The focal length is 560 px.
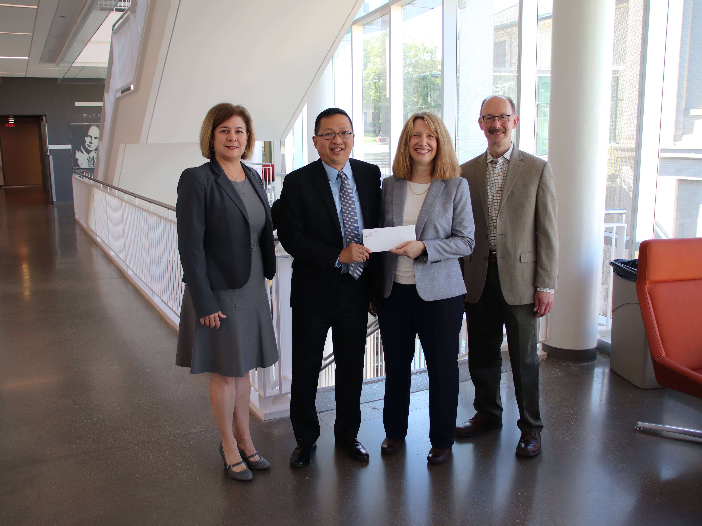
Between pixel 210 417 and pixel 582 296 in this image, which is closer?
pixel 210 417

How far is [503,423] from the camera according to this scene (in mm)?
3250

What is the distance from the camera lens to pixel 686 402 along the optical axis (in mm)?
3563

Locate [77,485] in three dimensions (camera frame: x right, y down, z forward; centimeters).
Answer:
(-130, 106, 263)

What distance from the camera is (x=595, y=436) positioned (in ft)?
10.2

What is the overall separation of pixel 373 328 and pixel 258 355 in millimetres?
2989

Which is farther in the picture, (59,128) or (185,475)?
(59,128)

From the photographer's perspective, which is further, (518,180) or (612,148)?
(612,148)

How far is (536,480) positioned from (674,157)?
121 inches

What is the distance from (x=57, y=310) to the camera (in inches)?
228

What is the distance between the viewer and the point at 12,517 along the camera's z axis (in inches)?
94.0

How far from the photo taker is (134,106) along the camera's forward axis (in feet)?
25.4

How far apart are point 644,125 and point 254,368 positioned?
3.67 metres

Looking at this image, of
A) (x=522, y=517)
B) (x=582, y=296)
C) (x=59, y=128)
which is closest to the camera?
(x=522, y=517)

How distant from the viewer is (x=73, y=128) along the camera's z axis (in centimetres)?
1929

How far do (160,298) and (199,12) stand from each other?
10.2 feet

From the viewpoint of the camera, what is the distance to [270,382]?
3386mm

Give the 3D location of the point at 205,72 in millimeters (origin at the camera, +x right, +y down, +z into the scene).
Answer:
(-1830, -2410, 6975)

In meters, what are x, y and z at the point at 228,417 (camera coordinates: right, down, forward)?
(-0.58, 0.73, 2.62)

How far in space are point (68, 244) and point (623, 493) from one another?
32.1 ft

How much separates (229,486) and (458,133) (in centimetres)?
642

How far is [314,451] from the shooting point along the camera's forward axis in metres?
2.90

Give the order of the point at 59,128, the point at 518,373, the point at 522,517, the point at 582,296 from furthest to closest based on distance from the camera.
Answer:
the point at 59,128
the point at 582,296
the point at 518,373
the point at 522,517
